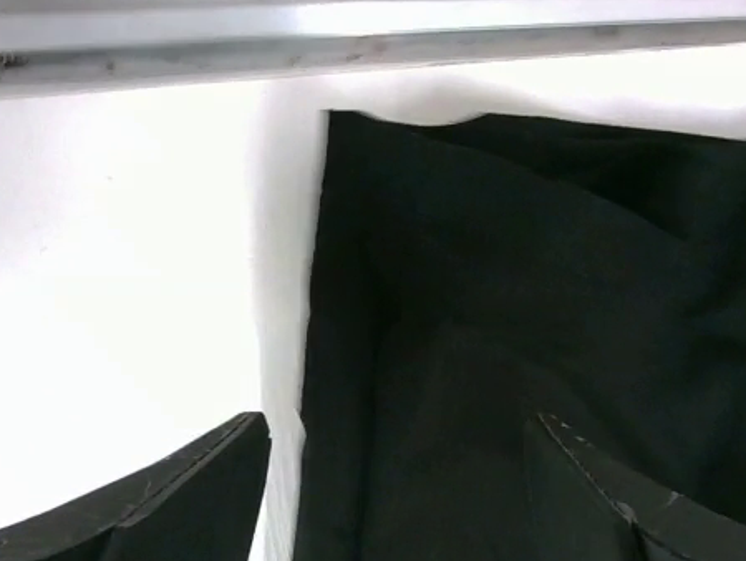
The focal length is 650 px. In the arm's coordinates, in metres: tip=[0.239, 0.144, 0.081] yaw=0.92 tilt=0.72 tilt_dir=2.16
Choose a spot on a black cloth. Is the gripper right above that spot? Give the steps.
Black cloth: at (645, 286)
Where the gripper would land: (350, 359)
Error right in the picture ≈ 0.114 m
Error up in the picture ≈ 0.022 m
Picture right, in the arm's axes = (cos(yaw), sin(yaw)) = (cos(0.92), sin(0.92)) = (0.606, 0.796)
Picture up, in the arm's axes = (-sin(yaw), cos(yaw)) = (-0.796, 0.606)
Move = error right * picture right + error up * picture up = 0.114 * (0.606, 0.796) + 0.022 * (-0.796, 0.606) = (0.052, 0.104) m
Goal = tip + move = (0.239, 0.144) + (0.052, 0.104) = (0.291, 0.248) m
Distance to move = sqrt(0.052^2 + 0.104^2) = 0.116 m
Lined up (within 0.02 m)? 0.116 >= 0.02, so no
